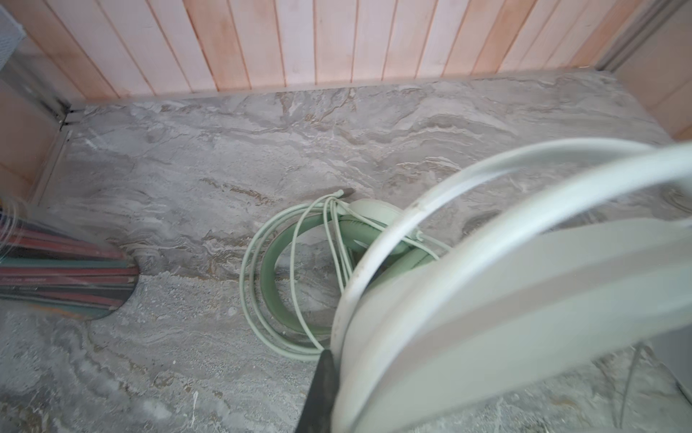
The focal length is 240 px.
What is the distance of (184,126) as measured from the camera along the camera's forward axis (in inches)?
16.93

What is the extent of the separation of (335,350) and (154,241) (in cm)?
35.9

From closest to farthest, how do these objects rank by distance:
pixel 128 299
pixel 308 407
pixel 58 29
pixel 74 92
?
pixel 308 407 → pixel 128 299 → pixel 58 29 → pixel 74 92

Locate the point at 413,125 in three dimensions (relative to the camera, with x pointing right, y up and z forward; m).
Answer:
(0.141, 0.172, 0.456)

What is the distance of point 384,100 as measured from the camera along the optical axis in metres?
0.480

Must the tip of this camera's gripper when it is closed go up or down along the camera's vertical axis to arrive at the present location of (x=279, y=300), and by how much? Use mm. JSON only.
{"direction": "down", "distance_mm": 39}

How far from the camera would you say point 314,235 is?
353mm

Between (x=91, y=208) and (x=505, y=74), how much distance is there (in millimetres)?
825

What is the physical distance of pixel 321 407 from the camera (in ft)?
0.211

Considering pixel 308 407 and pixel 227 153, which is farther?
pixel 227 153

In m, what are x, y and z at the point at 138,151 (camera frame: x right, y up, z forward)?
(-0.333, 0.112, 0.404)

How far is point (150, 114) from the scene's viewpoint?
1.438 ft

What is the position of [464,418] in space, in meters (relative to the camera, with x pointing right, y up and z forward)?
(0.141, -0.203, 0.270)

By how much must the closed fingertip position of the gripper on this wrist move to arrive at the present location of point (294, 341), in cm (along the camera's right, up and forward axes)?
(-5.3, -8.3, 20.0)

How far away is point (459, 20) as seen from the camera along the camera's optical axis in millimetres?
467

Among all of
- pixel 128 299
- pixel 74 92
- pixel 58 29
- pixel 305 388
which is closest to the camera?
pixel 305 388

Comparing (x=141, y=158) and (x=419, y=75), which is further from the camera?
(x=419, y=75)

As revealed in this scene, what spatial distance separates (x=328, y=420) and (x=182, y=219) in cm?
37.4

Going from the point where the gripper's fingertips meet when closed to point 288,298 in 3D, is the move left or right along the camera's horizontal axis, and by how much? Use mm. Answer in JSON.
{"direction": "left", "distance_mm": 64}

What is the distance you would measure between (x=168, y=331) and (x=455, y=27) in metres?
0.674

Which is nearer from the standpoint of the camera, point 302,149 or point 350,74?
point 302,149

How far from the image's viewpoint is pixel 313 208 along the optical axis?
29.7 centimetres

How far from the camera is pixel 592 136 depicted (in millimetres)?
469

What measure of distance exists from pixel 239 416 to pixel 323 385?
0.262 meters

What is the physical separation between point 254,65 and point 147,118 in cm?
21.3

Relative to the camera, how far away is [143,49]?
421mm

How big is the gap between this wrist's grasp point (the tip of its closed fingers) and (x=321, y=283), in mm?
232
